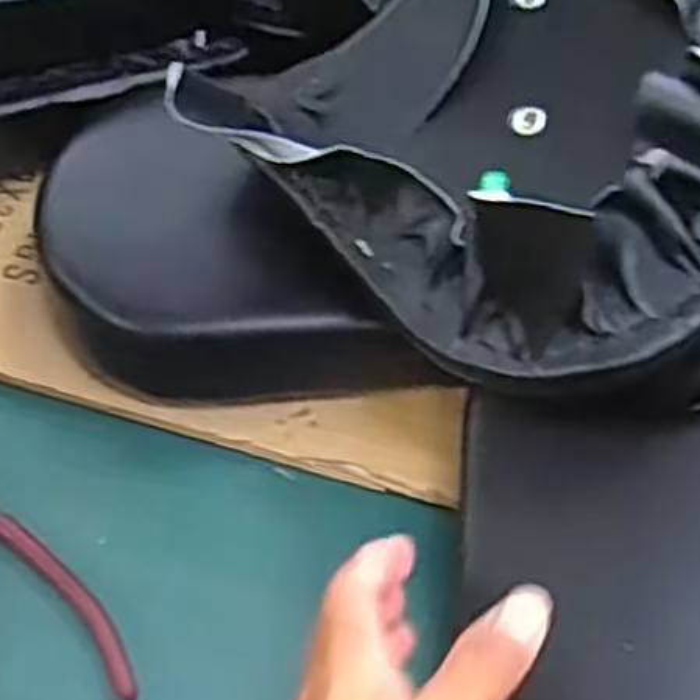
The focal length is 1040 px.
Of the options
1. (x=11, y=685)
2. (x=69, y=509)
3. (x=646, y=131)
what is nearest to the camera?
(x=646, y=131)

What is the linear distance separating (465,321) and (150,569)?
0.570 feet

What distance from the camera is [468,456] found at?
0.420 meters

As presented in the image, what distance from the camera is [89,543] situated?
1.465 feet

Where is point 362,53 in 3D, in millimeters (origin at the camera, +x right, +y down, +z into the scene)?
(5, -124, 450)

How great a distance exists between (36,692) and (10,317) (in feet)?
0.625

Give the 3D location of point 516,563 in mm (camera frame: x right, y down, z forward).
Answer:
(64, 82, 396)

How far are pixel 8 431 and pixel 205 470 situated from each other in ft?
0.313

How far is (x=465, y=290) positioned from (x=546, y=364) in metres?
0.041

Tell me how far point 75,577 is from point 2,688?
0.176 feet

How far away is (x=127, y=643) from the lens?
421mm

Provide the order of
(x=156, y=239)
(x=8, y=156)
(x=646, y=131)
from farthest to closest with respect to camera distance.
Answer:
1. (x=8, y=156)
2. (x=156, y=239)
3. (x=646, y=131)

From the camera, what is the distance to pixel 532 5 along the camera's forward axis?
421 millimetres

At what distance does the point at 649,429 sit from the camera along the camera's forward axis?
41.6 cm

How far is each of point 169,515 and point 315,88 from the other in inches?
7.69

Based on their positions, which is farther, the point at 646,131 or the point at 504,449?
the point at 504,449

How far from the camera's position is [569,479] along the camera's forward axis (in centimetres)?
41.0

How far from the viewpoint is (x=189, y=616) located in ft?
1.415

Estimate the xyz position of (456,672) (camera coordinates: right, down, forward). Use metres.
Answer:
(0.030, 0.090, 0.286)

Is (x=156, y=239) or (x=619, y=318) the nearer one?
(x=619, y=318)

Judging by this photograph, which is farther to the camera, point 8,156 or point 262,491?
point 8,156

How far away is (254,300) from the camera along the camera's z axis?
48.1 centimetres

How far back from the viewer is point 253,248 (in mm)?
484
